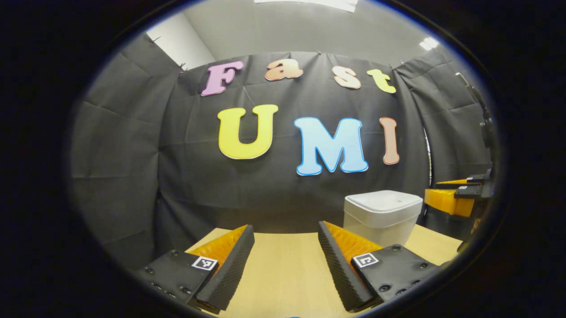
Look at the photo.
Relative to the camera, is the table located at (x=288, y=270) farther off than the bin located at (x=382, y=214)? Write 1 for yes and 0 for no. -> 1
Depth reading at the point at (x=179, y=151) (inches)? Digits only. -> 29.9
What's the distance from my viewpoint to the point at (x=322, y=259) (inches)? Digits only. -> 17.2
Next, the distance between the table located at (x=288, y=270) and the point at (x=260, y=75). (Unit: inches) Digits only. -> 47.9
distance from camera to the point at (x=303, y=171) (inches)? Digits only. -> 28.3
